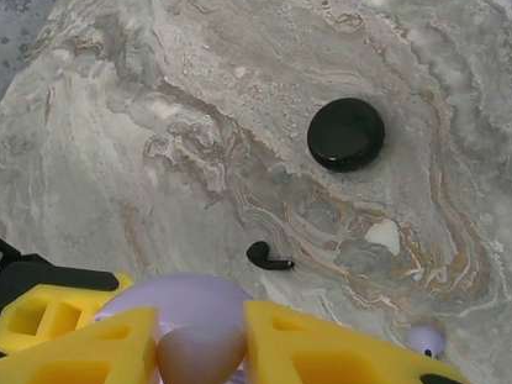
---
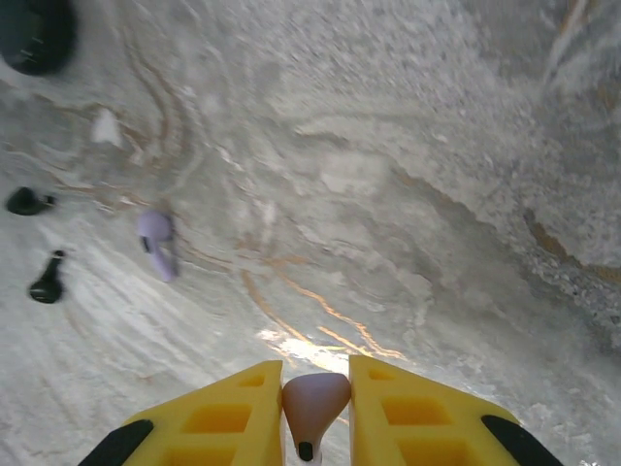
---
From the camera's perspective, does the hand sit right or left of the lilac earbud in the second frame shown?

Right

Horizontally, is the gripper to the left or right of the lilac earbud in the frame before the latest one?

Left

